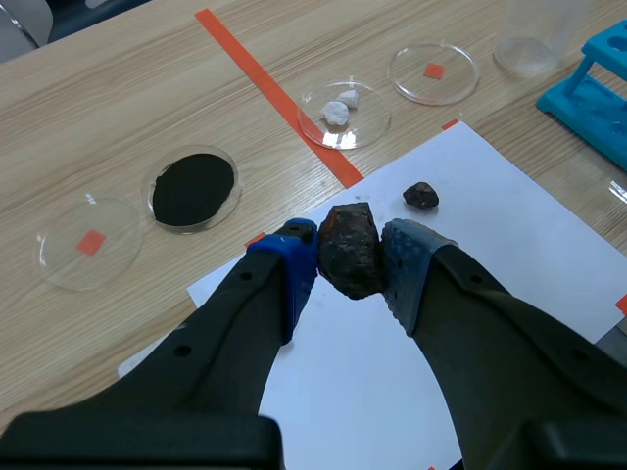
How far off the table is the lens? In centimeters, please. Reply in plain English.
The camera is at 28.6 centimetres.
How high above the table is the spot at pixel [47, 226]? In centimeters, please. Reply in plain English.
Its height is 0.0 centimetres.
